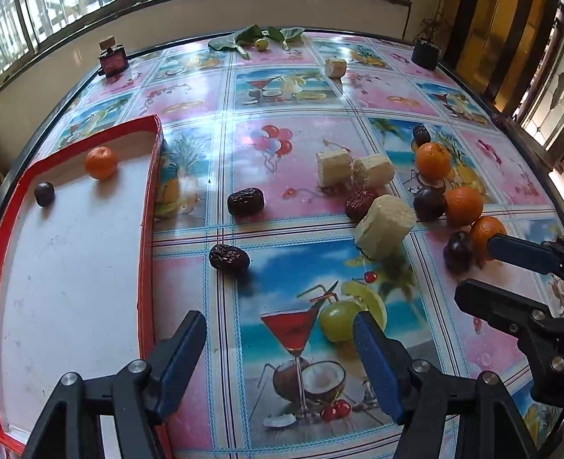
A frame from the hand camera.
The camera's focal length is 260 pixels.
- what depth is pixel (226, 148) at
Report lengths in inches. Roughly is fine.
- 9 in.
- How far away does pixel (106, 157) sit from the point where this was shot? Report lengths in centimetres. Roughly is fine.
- 19 cm.
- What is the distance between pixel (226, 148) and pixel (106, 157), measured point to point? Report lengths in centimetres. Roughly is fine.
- 11 cm.
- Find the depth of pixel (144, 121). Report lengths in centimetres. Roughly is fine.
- 21 cm.
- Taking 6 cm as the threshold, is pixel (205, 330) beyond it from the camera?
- Yes.
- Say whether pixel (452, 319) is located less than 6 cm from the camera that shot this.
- No.
